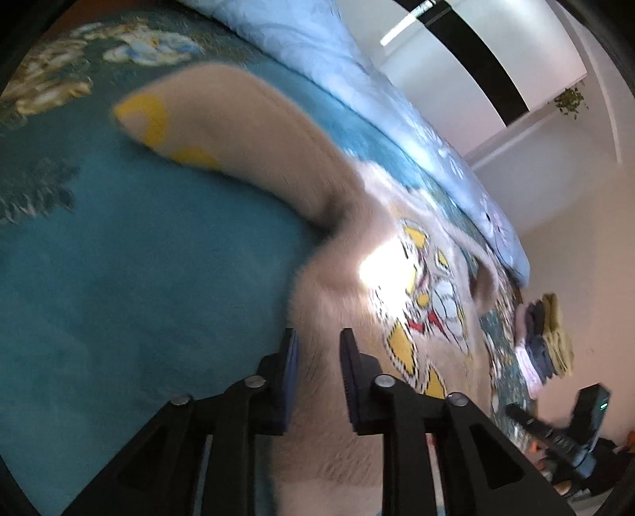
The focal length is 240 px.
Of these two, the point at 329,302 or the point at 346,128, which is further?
the point at 346,128

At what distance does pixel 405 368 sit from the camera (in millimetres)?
184

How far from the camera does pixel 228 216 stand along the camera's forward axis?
0.568 feet

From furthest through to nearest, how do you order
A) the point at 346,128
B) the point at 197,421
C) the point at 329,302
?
the point at 346,128 → the point at 329,302 → the point at 197,421

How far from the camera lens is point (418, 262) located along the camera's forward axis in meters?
0.28

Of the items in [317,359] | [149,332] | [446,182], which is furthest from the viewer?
[446,182]

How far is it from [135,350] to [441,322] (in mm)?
292

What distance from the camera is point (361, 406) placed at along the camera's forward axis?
7.0cm

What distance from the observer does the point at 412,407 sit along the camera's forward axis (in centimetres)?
6.3

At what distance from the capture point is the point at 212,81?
12.4 cm

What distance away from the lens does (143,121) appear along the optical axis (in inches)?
4.34

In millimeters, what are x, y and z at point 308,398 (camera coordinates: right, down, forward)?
(-5, 75, 132)

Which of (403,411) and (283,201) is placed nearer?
(403,411)

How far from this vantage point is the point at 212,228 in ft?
0.53

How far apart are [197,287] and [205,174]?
3.93 inches

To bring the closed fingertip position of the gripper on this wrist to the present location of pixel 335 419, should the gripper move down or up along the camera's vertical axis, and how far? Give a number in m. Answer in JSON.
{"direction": "down", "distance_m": 0.053}

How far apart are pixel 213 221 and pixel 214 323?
0.246 ft

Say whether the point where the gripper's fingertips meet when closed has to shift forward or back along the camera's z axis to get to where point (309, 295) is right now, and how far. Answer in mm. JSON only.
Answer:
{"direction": "forward", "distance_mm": 41}

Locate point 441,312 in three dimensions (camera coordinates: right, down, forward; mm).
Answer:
(153, 48, 268)

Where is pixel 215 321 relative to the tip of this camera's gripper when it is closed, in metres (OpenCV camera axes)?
(-0.061, -0.005, 0.006)

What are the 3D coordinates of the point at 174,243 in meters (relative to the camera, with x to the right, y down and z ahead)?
(-0.093, -0.019, 0.139)

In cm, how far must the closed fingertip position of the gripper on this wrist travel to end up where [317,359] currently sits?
2.4

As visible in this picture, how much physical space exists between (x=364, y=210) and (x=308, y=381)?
13.5cm

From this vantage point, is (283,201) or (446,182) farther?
(446,182)

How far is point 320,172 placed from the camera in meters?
0.18

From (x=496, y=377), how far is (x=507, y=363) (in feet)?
0.43

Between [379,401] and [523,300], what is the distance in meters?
1.35
